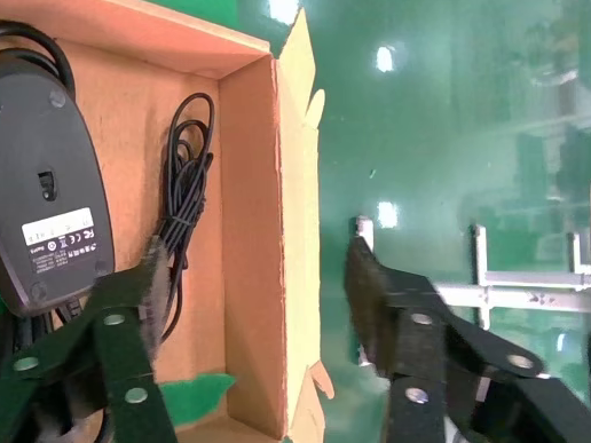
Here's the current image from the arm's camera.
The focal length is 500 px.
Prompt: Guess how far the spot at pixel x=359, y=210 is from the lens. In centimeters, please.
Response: 163.1

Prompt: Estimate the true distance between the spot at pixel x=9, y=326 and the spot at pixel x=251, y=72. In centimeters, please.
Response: 20.3

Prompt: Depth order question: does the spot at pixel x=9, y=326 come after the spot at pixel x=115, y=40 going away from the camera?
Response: No.

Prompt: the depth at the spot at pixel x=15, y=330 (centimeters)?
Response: 21.5

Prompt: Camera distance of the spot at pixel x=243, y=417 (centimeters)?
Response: 31.4

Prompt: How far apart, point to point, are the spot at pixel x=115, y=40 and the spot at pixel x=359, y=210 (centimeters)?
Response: 140.2

